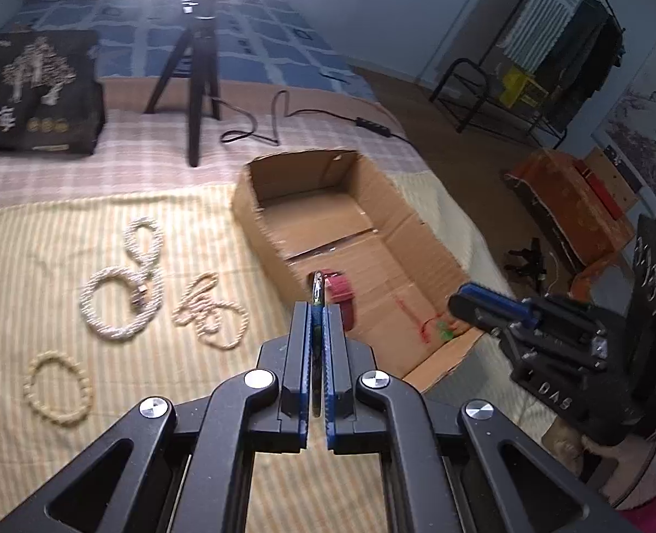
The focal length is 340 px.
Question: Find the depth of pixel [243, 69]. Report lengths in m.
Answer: It's about 0.576m away.

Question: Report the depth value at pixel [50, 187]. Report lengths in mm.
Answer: 261mm.

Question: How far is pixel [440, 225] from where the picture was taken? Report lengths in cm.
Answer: About 48.2cm from the camera.

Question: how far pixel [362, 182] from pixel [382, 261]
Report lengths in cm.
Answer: I get 10.2cm.

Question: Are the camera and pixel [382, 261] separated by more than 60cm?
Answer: nope

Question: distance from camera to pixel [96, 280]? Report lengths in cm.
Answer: 24.3cm, roughly.

